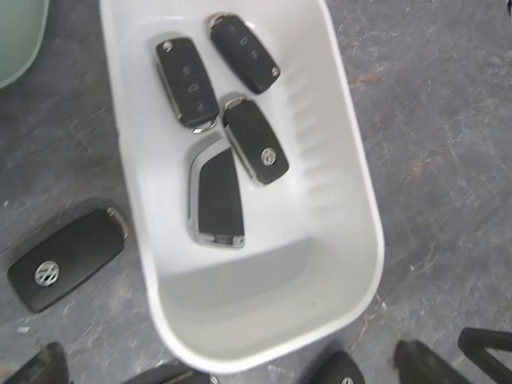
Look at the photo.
What distance lies between the car key located at (184, 77) and the tips of the gripper, in cm? Round it.
Approximately 20 centimeters
